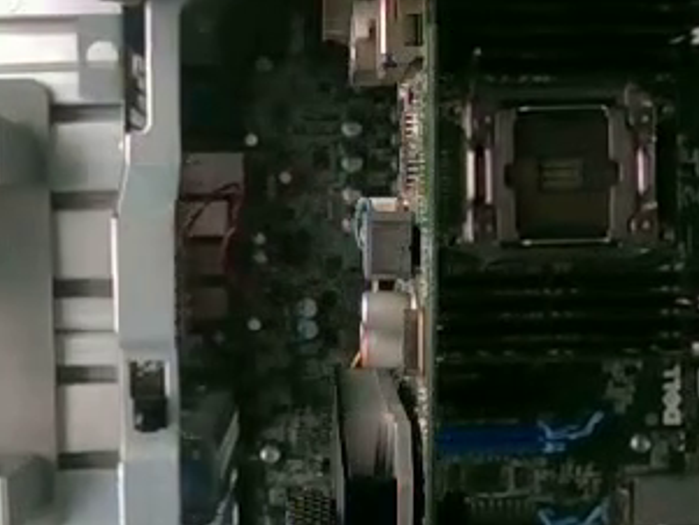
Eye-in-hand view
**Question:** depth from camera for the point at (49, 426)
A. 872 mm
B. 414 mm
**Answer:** B

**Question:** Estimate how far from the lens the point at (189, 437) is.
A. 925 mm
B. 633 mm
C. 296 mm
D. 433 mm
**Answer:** C

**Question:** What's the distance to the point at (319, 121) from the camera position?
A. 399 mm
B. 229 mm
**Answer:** A

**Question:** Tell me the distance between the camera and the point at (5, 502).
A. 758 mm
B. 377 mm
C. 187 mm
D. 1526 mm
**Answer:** B

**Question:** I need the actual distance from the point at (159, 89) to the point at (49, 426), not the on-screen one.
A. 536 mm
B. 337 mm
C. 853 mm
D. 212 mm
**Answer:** D

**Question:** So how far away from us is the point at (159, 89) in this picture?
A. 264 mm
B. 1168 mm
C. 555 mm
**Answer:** A

